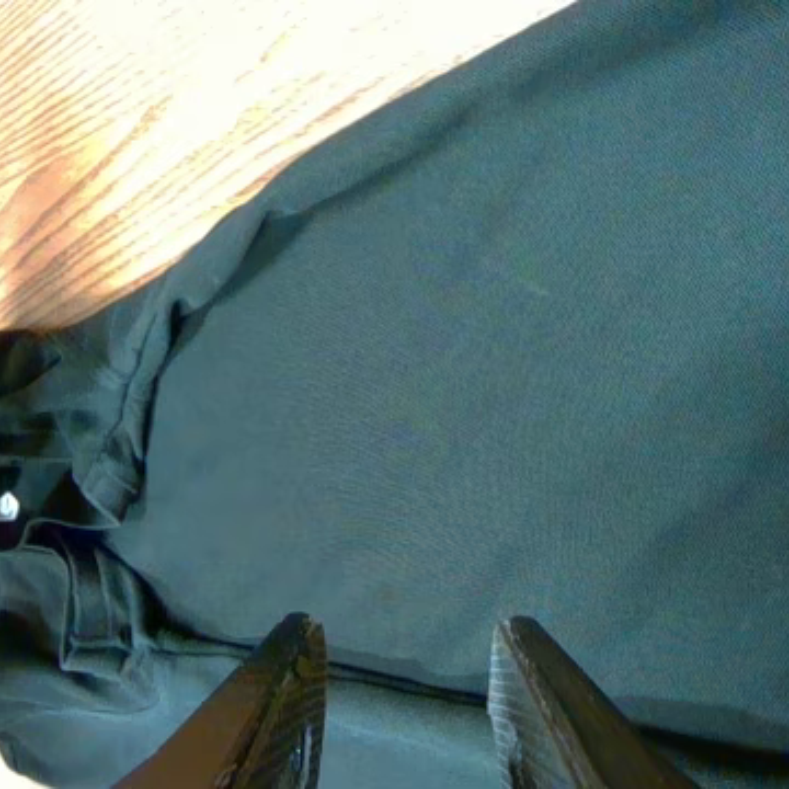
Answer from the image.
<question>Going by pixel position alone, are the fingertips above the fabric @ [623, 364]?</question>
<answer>No.</answer>
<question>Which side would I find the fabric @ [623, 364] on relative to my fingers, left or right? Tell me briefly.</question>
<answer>Relative to the end effector, the fabric @ [623, 364] falls on the right.</answer>
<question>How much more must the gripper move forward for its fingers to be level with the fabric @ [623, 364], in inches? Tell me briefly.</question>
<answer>Along the tool axis, the fabric @ [623, 364] sits beyond the tool tip by 4.3 in.</answer>
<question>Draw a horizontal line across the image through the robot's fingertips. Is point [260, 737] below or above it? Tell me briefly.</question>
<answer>Point [260, 737] appears below the robot's fingertips in the image.</answer>
